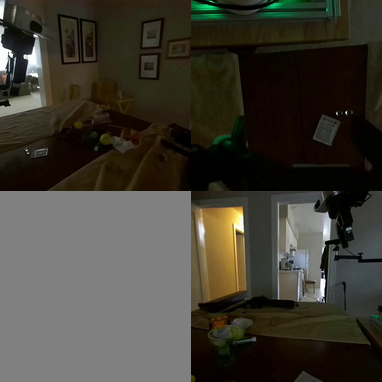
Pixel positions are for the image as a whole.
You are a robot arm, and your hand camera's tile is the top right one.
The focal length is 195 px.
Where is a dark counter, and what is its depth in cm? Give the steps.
Location: (272, 92)
Opposite edges: (243, 103), (364, 106)
Size in pixels = √((364 - 243)² + (106 - 103)²) = 121 px
True size ≈ 35.2 cm
Distance from the camera = focal length × true size / size in pixels = 195 × 35.2 / 121 = 56.7 cm
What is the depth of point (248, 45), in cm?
52.6
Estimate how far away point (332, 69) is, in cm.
54.8
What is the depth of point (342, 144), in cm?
56.9
